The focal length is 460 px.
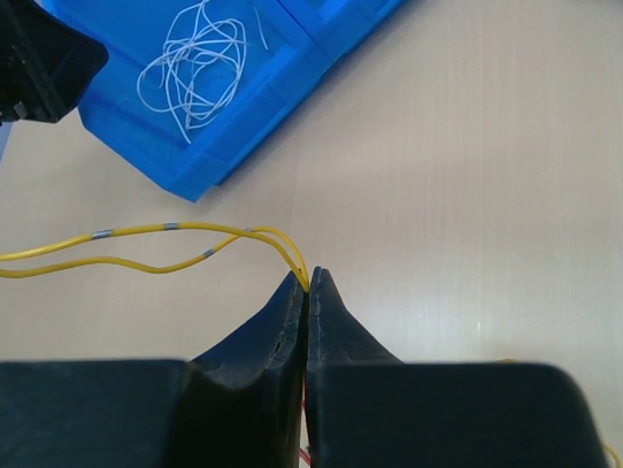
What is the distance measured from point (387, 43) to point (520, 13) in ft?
0.30

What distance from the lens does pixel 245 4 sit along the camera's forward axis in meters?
0.43

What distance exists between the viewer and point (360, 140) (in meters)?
0.32

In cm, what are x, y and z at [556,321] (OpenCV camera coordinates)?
(12.6, 4.5, 22.9)

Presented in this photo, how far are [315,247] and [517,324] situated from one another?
0.14 meters

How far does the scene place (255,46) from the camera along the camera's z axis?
40.6 cm

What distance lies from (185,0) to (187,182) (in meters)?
0.23

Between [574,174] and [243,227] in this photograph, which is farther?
[243,227]

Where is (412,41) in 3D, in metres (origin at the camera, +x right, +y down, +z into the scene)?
(0.073, -0.139, 0.322)

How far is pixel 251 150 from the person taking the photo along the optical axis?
352 millimetres

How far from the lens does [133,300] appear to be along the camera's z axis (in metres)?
0.41

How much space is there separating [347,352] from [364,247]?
0.22 metres

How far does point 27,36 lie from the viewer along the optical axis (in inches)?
9.91

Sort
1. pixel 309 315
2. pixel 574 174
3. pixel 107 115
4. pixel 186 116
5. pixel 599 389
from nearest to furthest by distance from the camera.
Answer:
pixel 309 315, pixel 599 389, pixel 574 174, pixel 107 115, pixel 186 116

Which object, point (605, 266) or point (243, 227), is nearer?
point (605, 266)

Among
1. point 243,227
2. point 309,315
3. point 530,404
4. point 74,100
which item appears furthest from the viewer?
point 243,227

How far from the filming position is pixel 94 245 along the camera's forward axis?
459 mm

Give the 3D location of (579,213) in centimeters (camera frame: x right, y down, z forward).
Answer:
(14.3, -1.1, 23.6)

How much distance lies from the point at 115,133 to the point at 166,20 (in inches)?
8.41

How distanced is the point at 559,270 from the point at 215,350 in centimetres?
20.9

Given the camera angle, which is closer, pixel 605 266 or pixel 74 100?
pixel 605 266

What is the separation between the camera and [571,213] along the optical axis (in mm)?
238

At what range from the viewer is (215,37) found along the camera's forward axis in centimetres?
44.0
